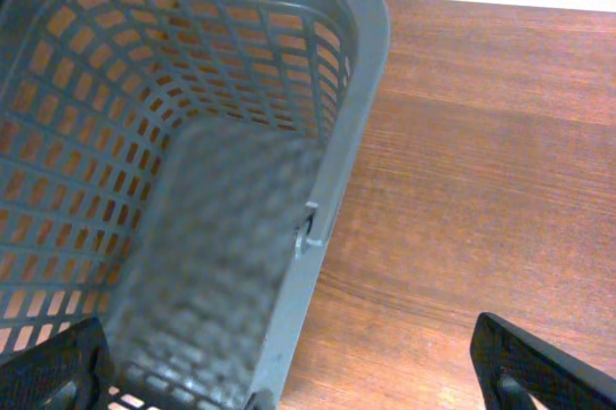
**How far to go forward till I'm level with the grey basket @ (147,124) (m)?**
0.382 metres forward.

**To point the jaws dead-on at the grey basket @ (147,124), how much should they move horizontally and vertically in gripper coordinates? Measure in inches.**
To line the gripper up with the grey basket @ (147,124) in its own frame, it should move 7.0 inches to the left and 1.5 inches down.

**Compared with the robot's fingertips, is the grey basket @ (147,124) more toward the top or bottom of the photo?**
The grey basket @ (147,124) is closer to the top edge than the robot's fingertips.

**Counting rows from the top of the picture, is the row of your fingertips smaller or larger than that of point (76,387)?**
The row number is smaller for the fingertips.

